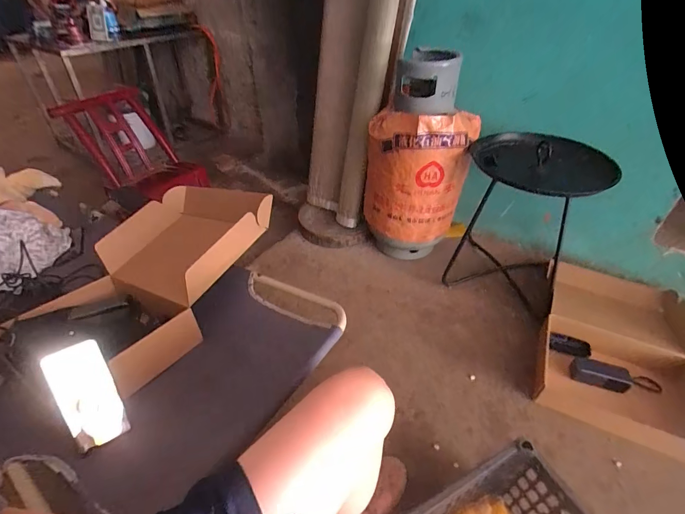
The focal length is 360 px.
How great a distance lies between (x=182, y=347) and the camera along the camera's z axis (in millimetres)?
785

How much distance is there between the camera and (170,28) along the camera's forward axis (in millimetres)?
2278

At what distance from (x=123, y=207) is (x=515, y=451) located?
4.432ft

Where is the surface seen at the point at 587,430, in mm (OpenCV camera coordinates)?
(613, 432, 905)

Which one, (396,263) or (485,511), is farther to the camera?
(396,263)

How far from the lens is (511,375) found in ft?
3.278

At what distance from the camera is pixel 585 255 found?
1.347 m

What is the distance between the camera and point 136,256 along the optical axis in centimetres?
110.9

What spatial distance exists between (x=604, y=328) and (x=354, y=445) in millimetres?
983

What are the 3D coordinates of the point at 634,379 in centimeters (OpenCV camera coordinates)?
(79.5, 33.3, 98.4)

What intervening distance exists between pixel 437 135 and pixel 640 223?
769 mm

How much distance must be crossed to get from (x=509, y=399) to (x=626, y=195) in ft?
2.593

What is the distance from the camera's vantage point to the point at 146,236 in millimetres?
1086

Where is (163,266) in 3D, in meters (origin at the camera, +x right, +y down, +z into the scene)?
(-0.553, 0.028, 1.117)

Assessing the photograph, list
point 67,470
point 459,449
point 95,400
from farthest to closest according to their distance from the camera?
point 459,449 → point 95,400 → point 67,470

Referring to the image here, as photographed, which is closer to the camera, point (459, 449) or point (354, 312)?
point (459, 449)

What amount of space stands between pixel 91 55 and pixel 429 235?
1.941m

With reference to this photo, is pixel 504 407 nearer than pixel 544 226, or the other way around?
pixel 504 407

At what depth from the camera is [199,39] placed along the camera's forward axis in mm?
2339

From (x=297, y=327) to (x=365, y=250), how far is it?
0.743 meters

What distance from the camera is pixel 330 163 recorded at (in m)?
1.573

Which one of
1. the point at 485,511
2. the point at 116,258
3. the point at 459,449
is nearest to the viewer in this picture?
the point at 485,511

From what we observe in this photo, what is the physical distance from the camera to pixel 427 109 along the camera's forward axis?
3.508ft
